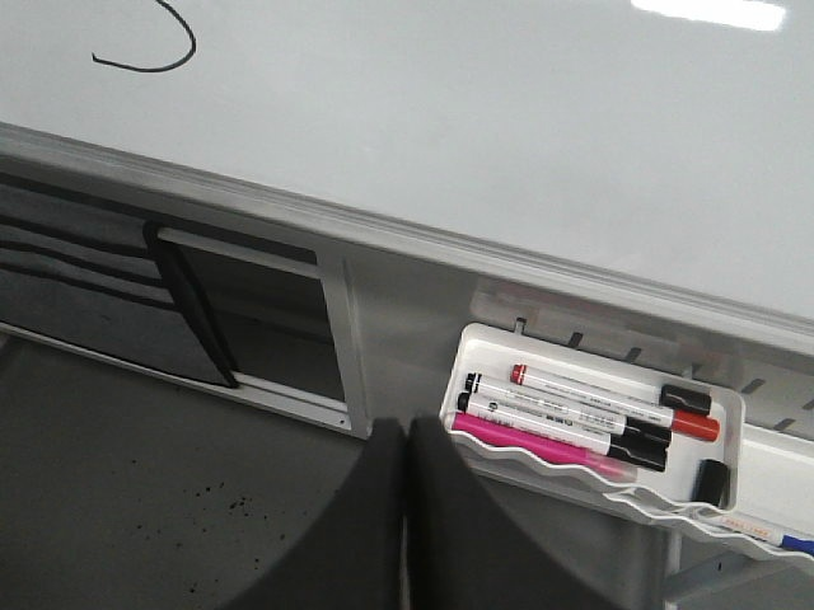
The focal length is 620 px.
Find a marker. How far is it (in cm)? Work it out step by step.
Location: (693, 425)
Edges: (512, 370), (719, 432)
Span in the image = √((719 - 512)² + (432 - 370)²) = 216 px
Actual span ≈ 14.2 cm
Depth = focal length · actual span / span in the image = 620 · 14.2 / 216 = 40.8 cm
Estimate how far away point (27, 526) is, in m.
1.02
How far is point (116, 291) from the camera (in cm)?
56.3
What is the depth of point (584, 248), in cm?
31.5
